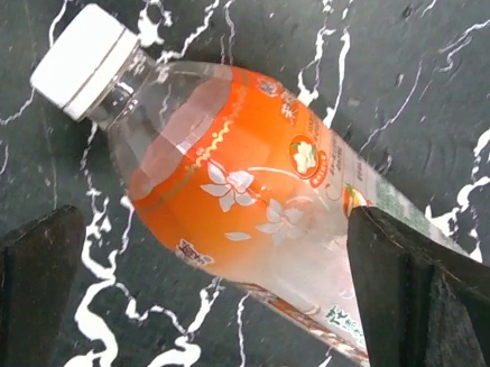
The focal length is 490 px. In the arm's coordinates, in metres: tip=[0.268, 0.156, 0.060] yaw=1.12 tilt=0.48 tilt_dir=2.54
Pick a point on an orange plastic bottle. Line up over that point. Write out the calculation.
Orange plastic bottle: pixel (247, 182)
Where the gripper would land: (212, 215)
Offset right in the picture ≈ 0.011 m
Offset up in the picture ≈ 0.012 m
Picture right, in the arm's axes = (cos(yaw), sin(yaw)) = (cos(1.12), sin(1.12)) = (0.436, 0.900)
Picture up, in the arm's axes = (-sin(yaw), cos(yaw)) = (-0.900, 0.436)
Move = offset right × picture right + offset up × picture up = 0.011 × (0.436, 0.900) + 0.012 × (-0.900, 0.436) = (-0.006, 0.015) m
Goal = tip + move = (0.268, 0.156) + (-0.006, 0.015) = (0.262, 0.171) m
Length of the move = √((-0.006)² + 0.015²) = 0.016 m
Lined up already (within 0.02 m)? 0.016 < 0.02, so yes
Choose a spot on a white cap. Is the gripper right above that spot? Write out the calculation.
White cap: pixel (94, 45)
Where the gripper would land: (212, 215)
Offset right in the picture ≈ -0.033 m
Offset up in the picture ≈ 0.048 m
Picture right, in the arm's axes = (cos(yaw), sin(yaw)) = (cos(1.12), sin(1.12)) = (0.436, 0.900)
Picture up, in the arm's axes = (-sin(yaw), cos(yaw)) = (-0.900, 0.436)
Move = offset right × picture right + offset up × picture up = -0.033 × (0.436, 0.900) + 0.048 × (-0.900, 0.436) = (-0.058, -0.009) m
Goal = tip + move = (0.268, 0.156) + (-0.058, -0.009) = (0.210, 0.147) m
Length of the move = √((-0.058)² + (-0.009)²) = 0.059 m
Lined up (within 0.02 m)? 0.059 ≥ 0.02, so no
